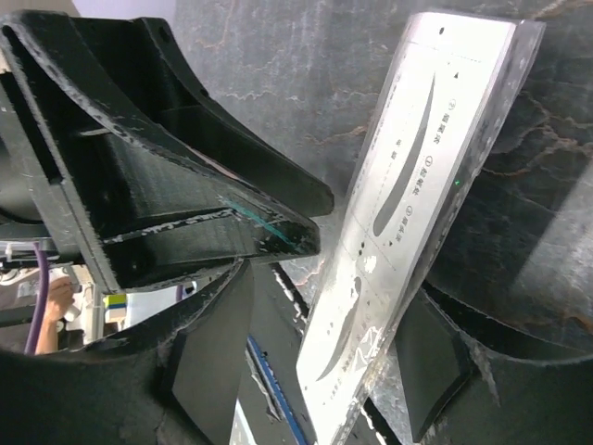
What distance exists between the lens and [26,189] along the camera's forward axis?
168mm

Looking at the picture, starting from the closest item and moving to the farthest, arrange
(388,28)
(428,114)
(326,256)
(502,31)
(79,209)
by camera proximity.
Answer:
1. (502,31)
2. (428,114)
3. (79,209)
4. (388,28)
5. (326,256)

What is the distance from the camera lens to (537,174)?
0.114 meters

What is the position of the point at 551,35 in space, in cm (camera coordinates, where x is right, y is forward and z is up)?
(7.4, 11.1, 5.4)

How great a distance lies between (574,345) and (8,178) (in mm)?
208

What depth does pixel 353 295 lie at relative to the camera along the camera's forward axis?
0.145 metres

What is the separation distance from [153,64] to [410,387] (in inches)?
6.64

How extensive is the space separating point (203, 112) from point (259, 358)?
0.550 ft

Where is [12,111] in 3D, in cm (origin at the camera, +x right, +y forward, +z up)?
(-9.6, 14.2, 3.7)

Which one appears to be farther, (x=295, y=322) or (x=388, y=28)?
(x=295, y=322)

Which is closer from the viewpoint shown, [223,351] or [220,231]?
[223,351]

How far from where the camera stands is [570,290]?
0.106m

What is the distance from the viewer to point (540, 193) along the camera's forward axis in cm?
11.4

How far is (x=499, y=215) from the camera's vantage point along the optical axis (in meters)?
0.125

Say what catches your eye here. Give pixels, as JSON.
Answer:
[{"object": "card", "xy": [424, 148]}]

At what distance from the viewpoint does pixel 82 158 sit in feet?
0.475

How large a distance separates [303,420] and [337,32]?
0.213 metres

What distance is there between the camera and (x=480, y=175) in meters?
0.131
